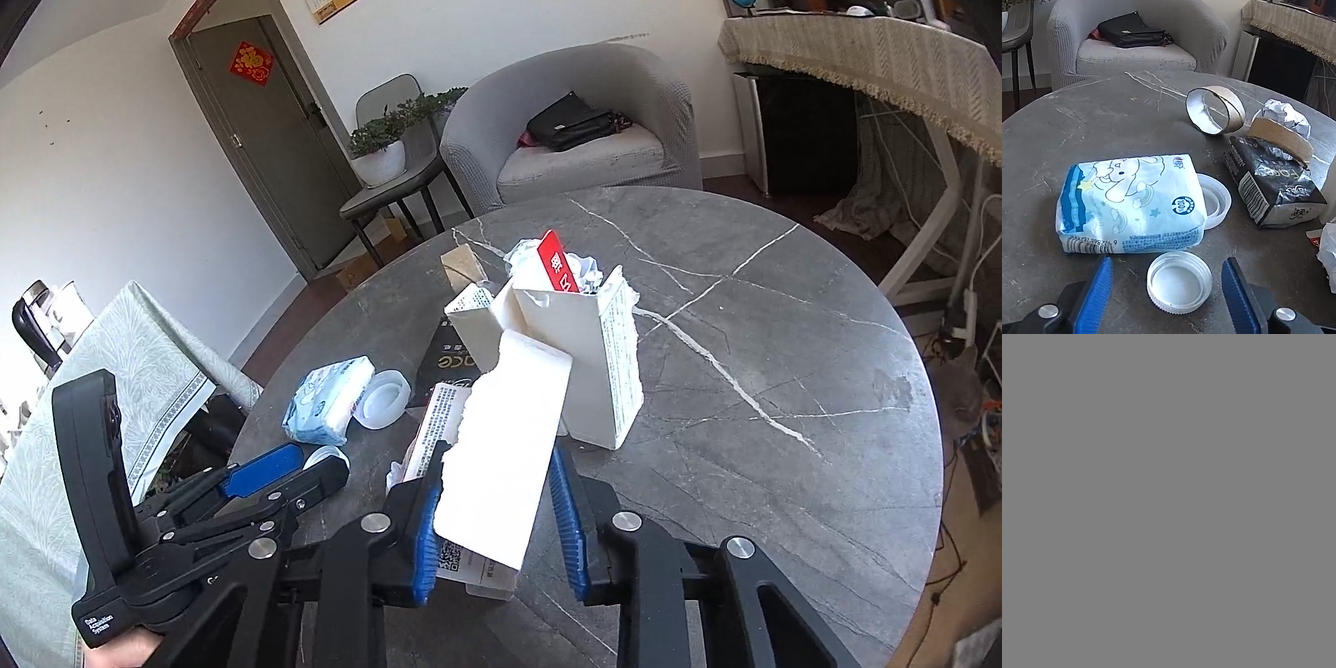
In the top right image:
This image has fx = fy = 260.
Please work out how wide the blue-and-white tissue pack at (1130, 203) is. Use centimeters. 7.6
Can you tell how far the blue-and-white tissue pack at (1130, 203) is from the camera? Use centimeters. 12.8
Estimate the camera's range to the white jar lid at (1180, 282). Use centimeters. 12.4
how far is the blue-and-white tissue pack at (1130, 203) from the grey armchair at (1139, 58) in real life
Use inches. 37.1
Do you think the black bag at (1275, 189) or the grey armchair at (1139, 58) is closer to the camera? black bag
